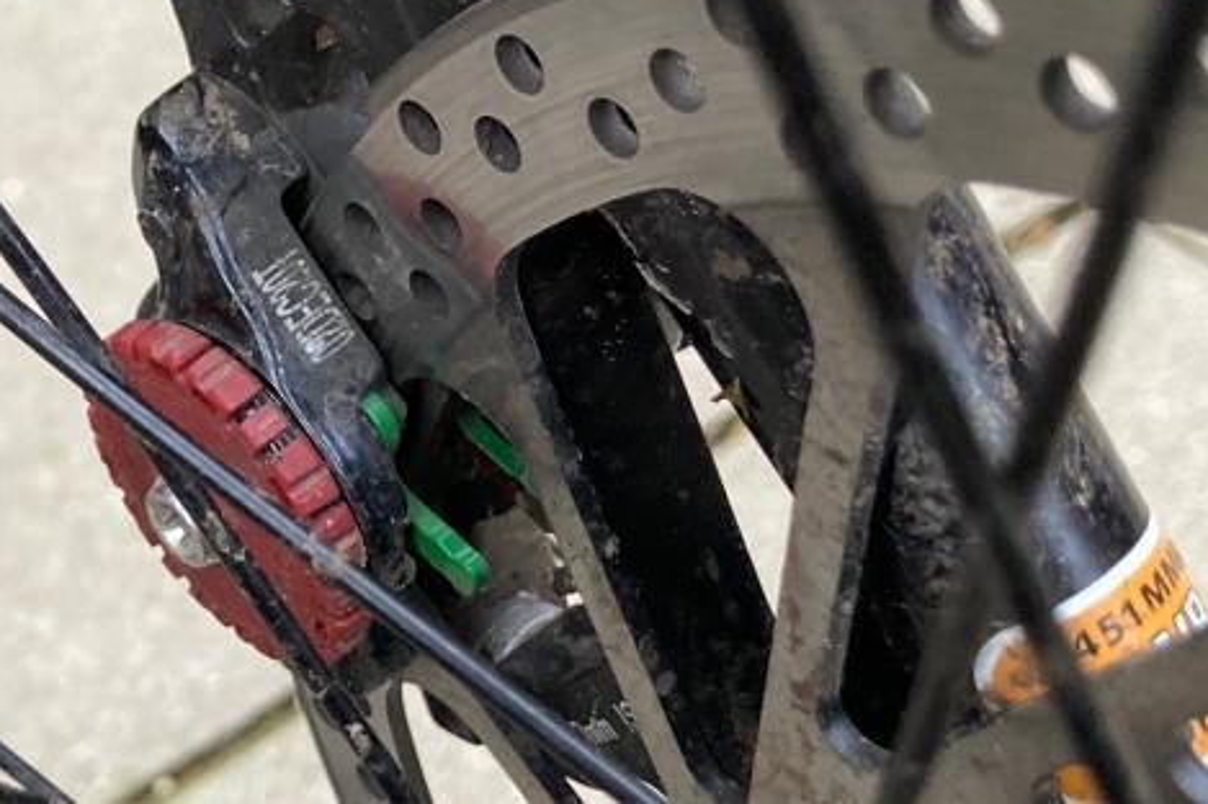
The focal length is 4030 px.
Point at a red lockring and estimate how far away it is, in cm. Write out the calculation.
Position in the image: (256, 459)
Edges: (135, 320), (346, 653)
Size in the image = sqrt((346 - 135)^2 + (653 - 320)^2) = 394 px
Physical size: about 3.6 cm
Depth = focal length * physical size / size in the image = 4030 * 3.6 / 394 = 36.8 cm
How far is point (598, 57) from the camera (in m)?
0.320
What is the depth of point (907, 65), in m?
0.299
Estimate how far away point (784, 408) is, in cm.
34.9
